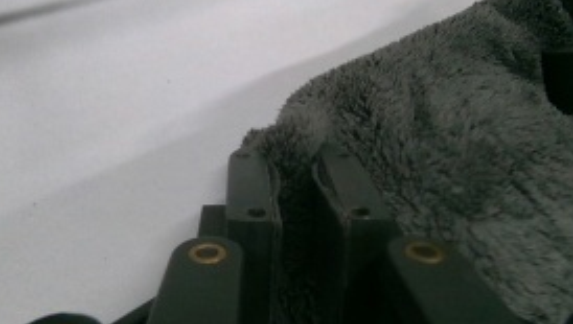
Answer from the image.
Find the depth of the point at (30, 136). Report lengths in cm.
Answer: The camera is 10.6 centimetres from the point at (30, 136).
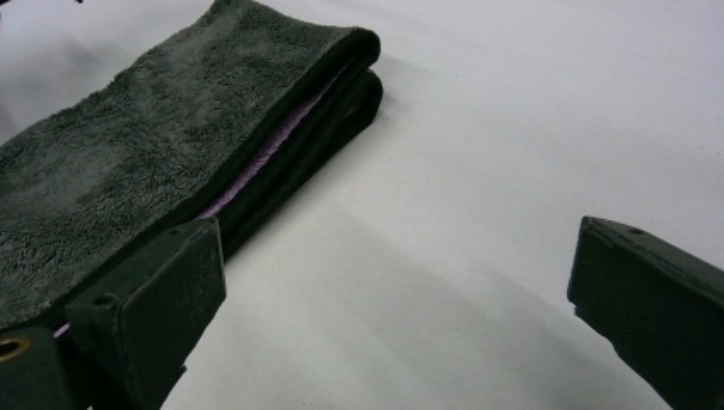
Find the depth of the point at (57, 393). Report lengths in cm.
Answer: The camera is 4.5 centimetres from the point at (57, 393).
